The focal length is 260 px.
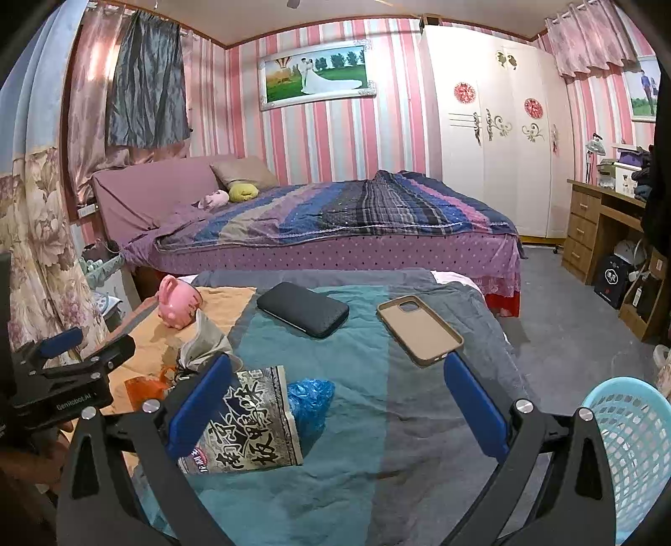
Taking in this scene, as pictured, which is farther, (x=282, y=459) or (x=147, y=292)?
(x=147, y=292)

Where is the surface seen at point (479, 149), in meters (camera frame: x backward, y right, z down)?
(-1.810, 1.250, -1.100)

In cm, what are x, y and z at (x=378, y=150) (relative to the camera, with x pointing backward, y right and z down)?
(-252.8, 44.9, -134.6)

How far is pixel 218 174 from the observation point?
2.299 metres

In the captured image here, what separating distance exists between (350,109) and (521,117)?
1.779 metres

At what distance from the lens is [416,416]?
0.228m

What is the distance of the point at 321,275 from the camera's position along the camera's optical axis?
1.708 feet

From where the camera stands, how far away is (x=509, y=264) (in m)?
0.833

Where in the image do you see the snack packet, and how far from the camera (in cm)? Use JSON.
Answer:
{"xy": [248, 420], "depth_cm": 18.8}

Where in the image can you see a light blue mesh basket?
[633, 445]

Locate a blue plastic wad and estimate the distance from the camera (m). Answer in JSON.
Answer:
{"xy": [310, 399], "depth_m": 0.221}

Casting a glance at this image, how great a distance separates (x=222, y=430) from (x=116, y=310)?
769 mm

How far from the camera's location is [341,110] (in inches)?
94.10

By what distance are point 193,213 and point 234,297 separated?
1240 mm

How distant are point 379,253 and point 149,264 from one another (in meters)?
1.205

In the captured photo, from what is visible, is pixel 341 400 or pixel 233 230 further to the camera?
pixel 233 230

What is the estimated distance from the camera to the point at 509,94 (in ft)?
4.944

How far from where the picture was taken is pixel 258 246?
1001 mm

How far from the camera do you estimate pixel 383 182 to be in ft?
7.090

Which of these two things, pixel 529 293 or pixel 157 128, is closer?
pixel 529 293
